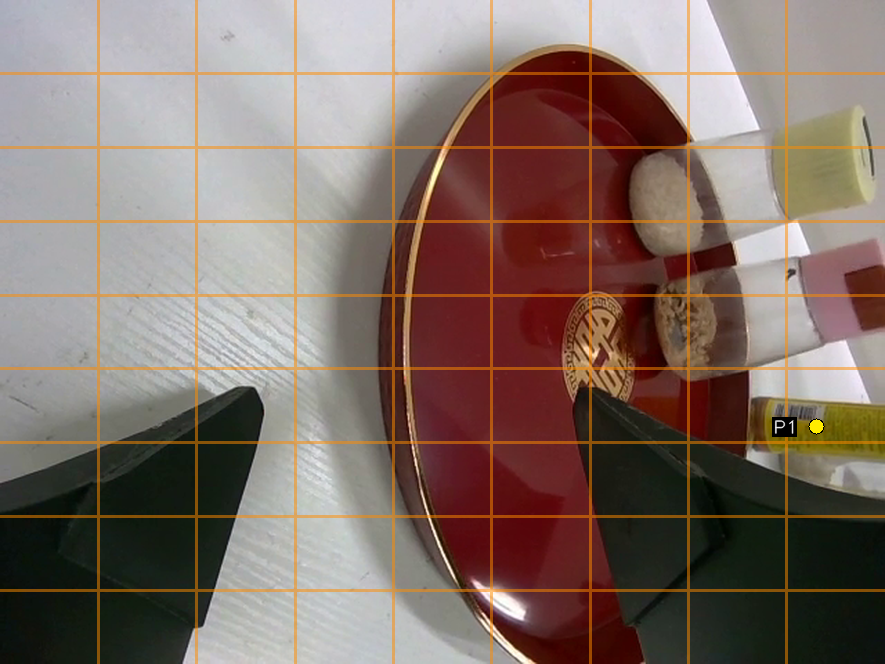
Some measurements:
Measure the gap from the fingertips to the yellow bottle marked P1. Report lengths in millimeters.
Close to 374 mm.
